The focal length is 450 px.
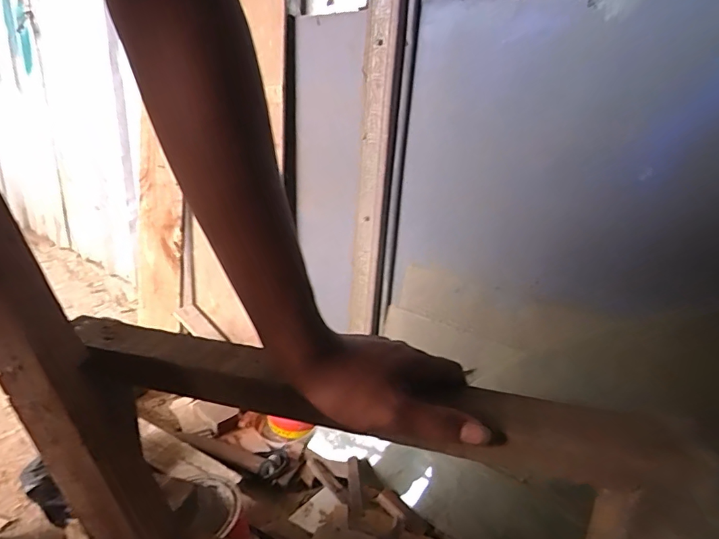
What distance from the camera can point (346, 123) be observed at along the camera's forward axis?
1.043m

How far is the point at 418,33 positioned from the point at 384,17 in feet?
0.230

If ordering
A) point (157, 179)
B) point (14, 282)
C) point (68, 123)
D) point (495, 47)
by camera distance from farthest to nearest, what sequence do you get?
point (68, 123), point (157, 179), point (495, 47), point (14, 282)

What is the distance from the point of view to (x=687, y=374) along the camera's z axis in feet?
2.380

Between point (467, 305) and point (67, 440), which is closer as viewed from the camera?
point (67, 440)

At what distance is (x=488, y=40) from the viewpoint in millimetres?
816

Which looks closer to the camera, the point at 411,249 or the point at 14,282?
the point at 14,282

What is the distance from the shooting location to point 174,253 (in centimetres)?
135.4

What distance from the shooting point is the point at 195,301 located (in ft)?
4.440

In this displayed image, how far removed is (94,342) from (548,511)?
735 millimetres

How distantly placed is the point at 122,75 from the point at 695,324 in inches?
69.33

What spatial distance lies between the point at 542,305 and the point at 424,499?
16.87 inches

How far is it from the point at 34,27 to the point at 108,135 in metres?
0.648

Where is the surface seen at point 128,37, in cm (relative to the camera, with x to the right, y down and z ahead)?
(-14.5, -14.5, 28.1)

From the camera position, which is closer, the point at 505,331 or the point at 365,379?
the point at 365,379

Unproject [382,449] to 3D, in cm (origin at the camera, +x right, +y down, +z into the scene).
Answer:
(4.8, 37.4, 93.3)

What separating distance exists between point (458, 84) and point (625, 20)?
0.925ft

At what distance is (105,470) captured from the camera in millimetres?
333

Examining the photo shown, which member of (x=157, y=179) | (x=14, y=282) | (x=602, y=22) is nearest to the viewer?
(x=14, y=282)

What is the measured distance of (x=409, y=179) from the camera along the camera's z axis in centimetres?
96.2

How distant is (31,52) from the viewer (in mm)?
1942

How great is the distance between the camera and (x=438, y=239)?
0.978 m

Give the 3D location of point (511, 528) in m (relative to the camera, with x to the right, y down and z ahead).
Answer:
(0.257, 0.439, 0.768)
